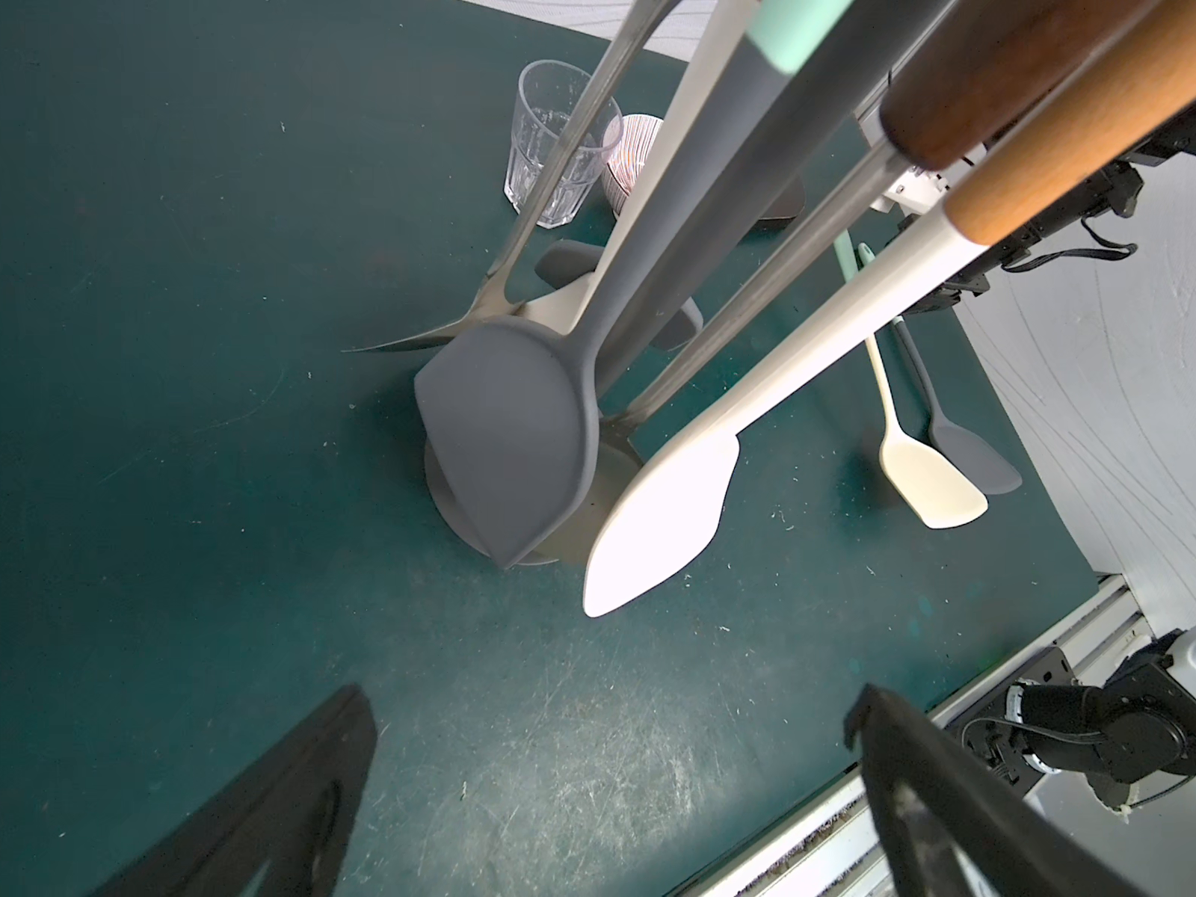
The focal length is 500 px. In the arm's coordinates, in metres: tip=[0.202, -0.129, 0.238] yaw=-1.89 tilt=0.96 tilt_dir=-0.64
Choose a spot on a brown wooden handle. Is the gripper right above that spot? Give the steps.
Brown wooden handle: at (1194, 39)
Where the gripper would land: (450, 690)
Gap right in the image ≈ 0.045 m
Gap up in the image ≈ 0.078 m
Image right, in the arm's axes = (cos(yaw), sin(yaw)) = (cos(-1.89), sin(-1.89)) = (-0.314, -0.949)
Image up, in the arm's axes = (-sin(yaw), cos(yaw)) = (0.949, -0.314)
Move = gap right × image right + gap up × image up = 0.045 × (-0.314, -0.949) + 0.078 × (0.949, -0.314) = (0.060, -0.067) m
Goal = tip + move = (0.202, -0.129) + (0.060, -0.067) = (0.262, -0.196) m
Distance to move = √(0.060² + (-0.067)²) = 0.090 m
Lined up (within 0.02 m)? 0.090 ≥ 0.02, so no
